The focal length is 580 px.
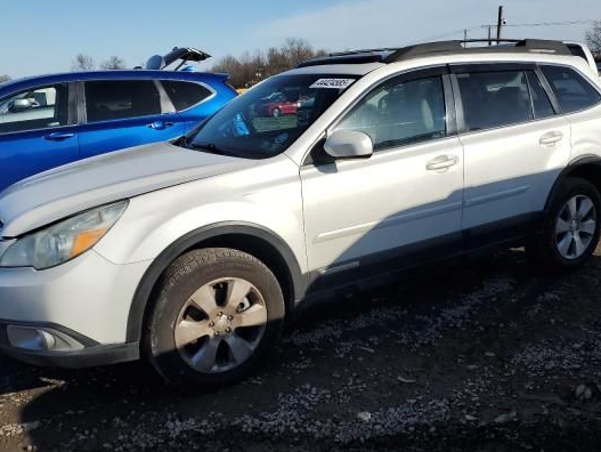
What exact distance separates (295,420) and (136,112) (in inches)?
171

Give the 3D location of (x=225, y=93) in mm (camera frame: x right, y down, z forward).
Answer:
(-863, -1525, 6668)

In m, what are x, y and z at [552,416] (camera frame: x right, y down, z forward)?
(1.22, 0.92, 2.83)

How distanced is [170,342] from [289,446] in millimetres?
782

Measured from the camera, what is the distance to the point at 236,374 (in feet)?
10.5

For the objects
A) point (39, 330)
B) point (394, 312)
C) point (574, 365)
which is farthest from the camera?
point (394, 312)

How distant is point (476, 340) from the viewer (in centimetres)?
366

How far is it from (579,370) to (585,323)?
0.69 meters

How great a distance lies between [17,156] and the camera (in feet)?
18.4

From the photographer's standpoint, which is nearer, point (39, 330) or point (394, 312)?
point (39, 330)

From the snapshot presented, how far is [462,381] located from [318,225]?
116 centimetres

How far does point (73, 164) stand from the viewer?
3.82 meters

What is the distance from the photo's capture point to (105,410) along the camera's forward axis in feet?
10.1

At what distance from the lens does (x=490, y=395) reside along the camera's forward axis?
9.98 feet

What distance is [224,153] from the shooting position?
360 cm

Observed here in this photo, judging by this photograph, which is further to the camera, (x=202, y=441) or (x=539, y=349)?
(x=539, y=349)

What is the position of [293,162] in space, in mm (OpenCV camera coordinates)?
(-39, -358, 3293)

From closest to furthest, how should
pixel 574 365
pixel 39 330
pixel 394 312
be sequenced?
pixel 39 330 → pixel 574 365 → pixel 394 312

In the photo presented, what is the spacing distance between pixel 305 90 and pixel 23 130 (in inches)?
130

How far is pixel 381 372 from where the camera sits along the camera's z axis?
3332mm

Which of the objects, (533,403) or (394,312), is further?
(394,312)

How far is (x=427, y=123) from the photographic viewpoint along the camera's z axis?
12.5 feet

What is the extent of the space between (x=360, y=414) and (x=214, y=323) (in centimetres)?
88
